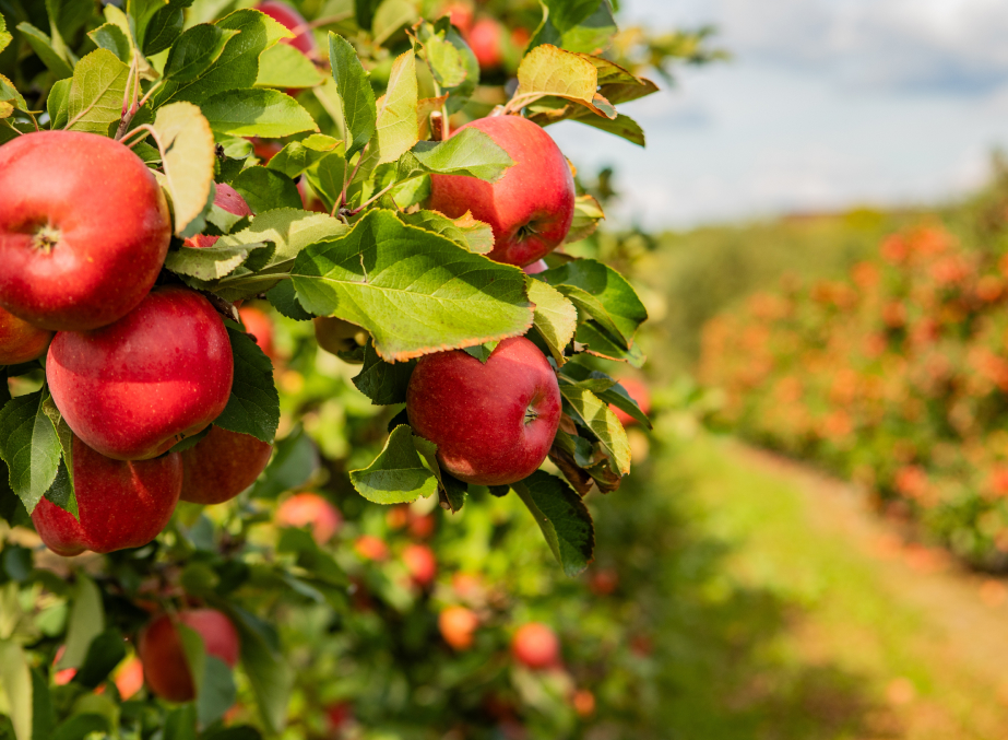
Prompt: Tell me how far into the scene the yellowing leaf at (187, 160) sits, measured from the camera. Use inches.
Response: ~16.9 inches

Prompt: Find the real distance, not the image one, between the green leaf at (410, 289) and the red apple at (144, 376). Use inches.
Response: ~4.6 inches

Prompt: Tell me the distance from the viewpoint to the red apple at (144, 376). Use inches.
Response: ~18.4 inches

